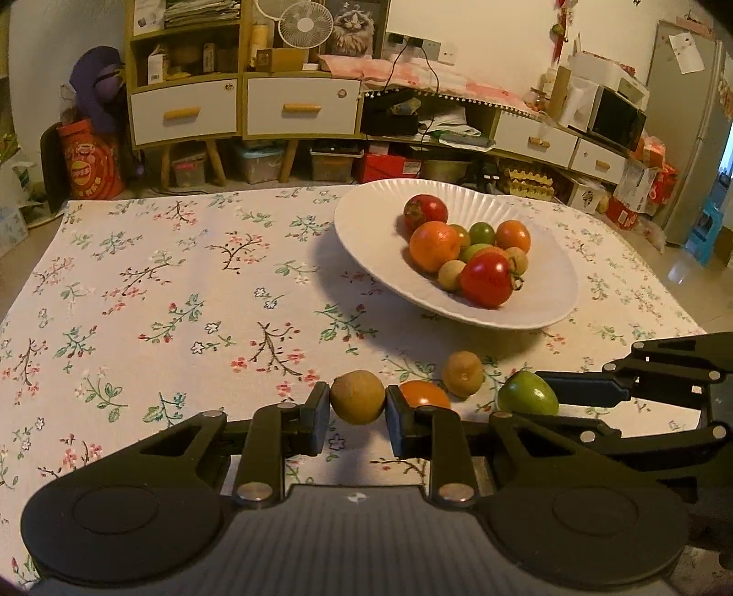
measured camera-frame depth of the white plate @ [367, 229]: 27.1 cm.
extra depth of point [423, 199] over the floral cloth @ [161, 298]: 5.3 cm.
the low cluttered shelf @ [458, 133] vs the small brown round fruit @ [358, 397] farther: The low cluttered shelf.
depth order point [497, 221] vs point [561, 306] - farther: Point [497, 221].
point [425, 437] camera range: 10.2 cm.
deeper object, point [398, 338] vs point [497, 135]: Point [497, 135].
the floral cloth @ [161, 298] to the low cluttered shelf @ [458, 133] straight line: 119.1 cm.
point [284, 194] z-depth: 35.5 cm.
